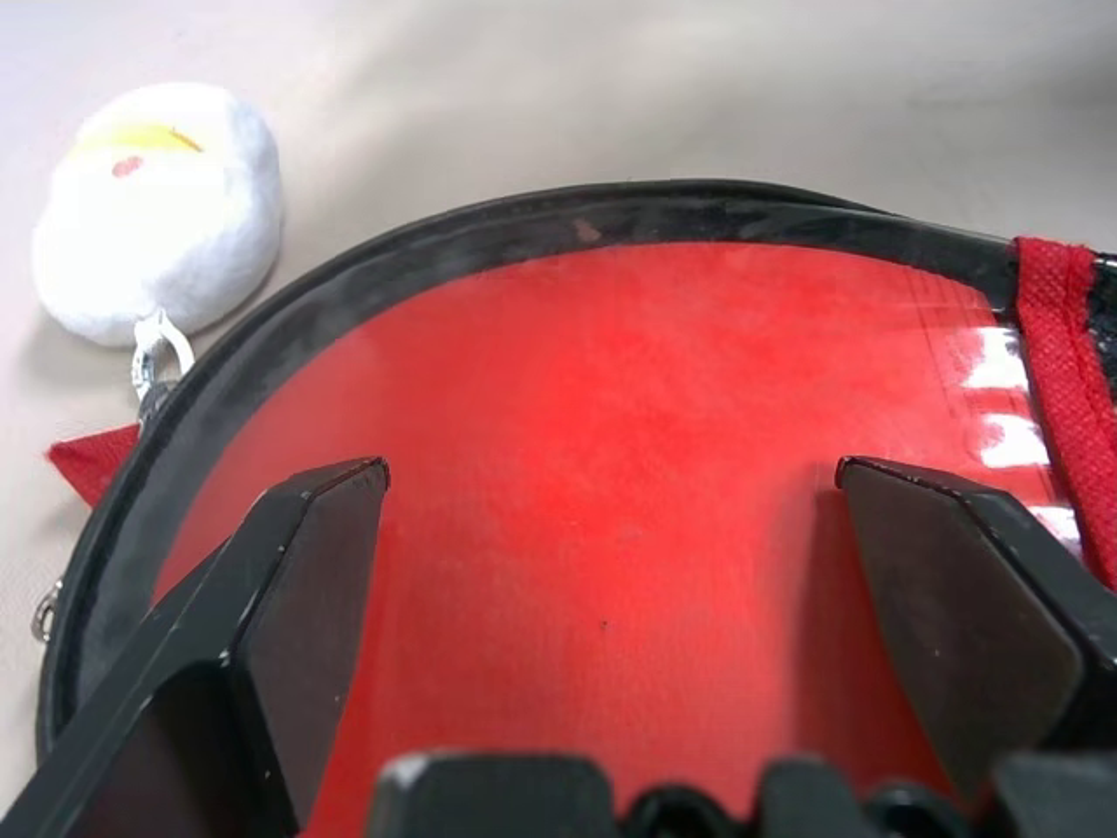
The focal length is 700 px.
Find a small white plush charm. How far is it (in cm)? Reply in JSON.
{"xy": [161, 219], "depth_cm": 16.1}
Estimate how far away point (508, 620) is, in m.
0.102
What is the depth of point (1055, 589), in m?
0.064
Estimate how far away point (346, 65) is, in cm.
23.1
